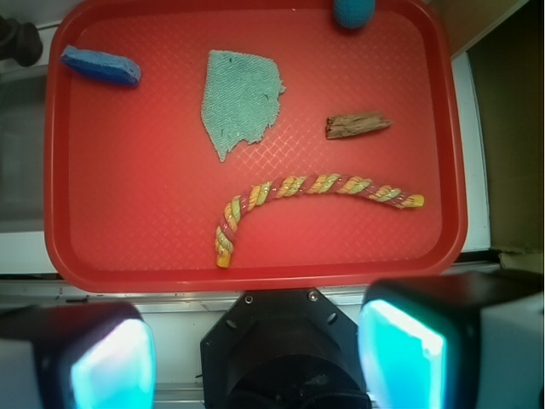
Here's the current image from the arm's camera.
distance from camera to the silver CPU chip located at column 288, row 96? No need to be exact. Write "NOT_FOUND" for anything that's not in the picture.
NOT_FOUND
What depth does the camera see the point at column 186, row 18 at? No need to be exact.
27 cm
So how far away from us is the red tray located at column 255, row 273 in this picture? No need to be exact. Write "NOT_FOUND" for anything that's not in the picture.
26 cm
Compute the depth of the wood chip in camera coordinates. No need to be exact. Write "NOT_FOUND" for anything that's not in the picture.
27 cm
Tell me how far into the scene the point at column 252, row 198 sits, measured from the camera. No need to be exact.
26 cm
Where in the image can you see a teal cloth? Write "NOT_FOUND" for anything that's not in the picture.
column 240, row 98
